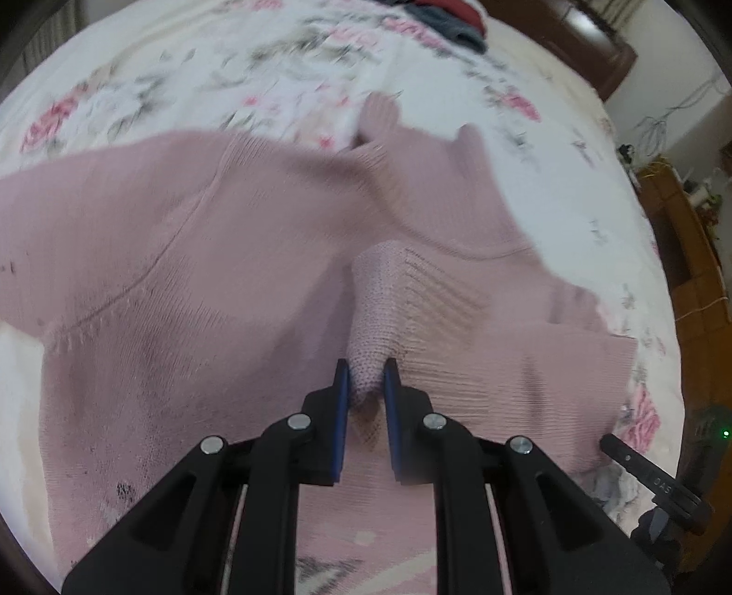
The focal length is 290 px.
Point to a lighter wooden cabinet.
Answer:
(678, 254)

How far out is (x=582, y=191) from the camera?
0.327 meters

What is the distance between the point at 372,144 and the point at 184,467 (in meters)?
0.189

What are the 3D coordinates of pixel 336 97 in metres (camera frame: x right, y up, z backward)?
(-0.029, 0.195, -0.226)

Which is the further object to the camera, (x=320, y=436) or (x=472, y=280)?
(x=472, y=280)

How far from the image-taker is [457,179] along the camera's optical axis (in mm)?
235

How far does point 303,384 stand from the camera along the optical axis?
13.7cm

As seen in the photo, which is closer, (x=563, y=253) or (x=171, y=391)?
(x=171, y=391)

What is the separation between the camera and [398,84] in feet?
0.893

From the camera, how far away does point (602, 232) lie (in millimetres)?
296

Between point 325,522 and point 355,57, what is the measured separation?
17.93 inches

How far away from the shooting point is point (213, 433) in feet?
0.373

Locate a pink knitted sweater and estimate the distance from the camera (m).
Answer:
(188, 254), 0.136 m

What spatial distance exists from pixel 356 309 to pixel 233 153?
131 millimetres

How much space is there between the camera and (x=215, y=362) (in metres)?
0.125

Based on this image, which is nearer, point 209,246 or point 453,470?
point 453,470

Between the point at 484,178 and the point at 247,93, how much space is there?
241mm

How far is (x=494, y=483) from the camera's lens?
64 mm

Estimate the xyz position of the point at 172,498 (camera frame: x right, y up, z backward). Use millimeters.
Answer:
(-47, -49, -44)
